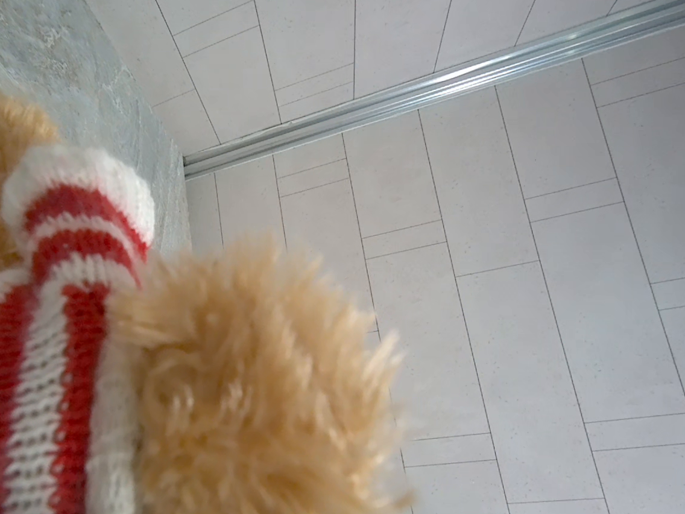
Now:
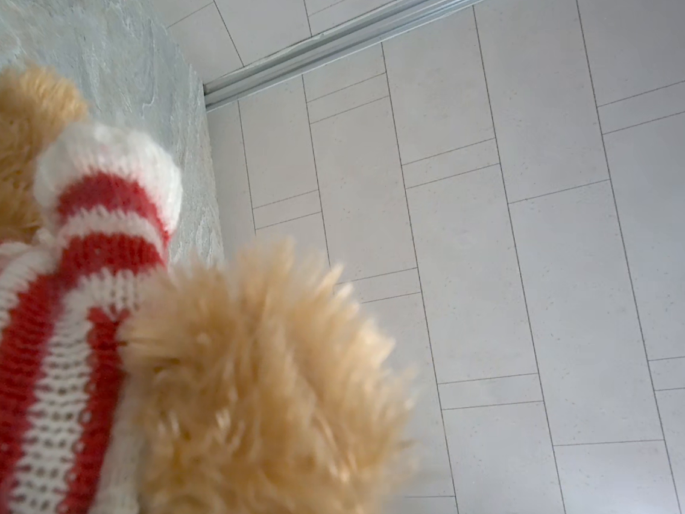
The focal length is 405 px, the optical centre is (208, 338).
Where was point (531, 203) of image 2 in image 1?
[475, 277]
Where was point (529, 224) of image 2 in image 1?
[475, 296]
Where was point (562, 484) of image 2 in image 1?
out of view
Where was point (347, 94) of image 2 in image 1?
[312, 173]
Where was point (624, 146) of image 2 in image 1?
[548, 233]
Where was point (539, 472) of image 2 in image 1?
out of view
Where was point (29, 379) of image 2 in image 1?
moved
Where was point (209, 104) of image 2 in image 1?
[188, 174]
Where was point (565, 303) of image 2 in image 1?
[510, 368]
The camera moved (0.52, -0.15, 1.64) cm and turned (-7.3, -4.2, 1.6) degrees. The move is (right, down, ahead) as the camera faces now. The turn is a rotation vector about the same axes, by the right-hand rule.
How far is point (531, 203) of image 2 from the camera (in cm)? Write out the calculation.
In image 1: (475, 277)
Lens distortion: small, but non-square pixels can throw off triangulation
Depth: about 60.0 cm
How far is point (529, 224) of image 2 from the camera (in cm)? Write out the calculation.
In image 1: (475, 296)
Lens distortion: small
Without the rotation = (475, 296) rotated by (7.3, 4.2, -1.6) degrees = (525, 230)
Disparity in y = 230 - 224 = 6 px, too small to triangulate
Depth: about 60.0 cm
